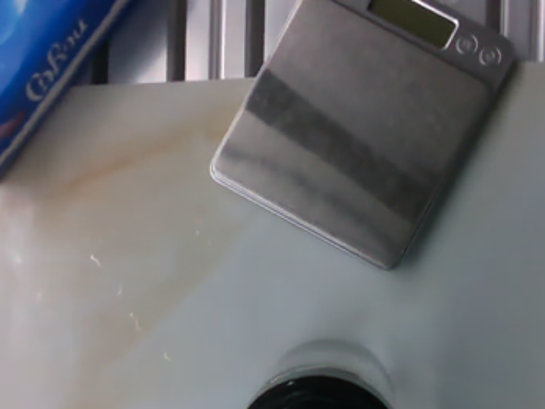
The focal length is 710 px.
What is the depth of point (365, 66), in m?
0.338
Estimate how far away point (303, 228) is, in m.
0.343
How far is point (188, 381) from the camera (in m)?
0.355
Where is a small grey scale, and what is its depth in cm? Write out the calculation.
Pixel: (375, 93)
Endpoints: (269, 61), (461, 164)
Apparent span = sqrt((461 - 269)**2 + (164 - 61)**2) = 218 px
Actual span ~ 10.4 cm
Distance = focal length * actual span / apparent span = 710 * 10.4 / 218 = 33.9 cm
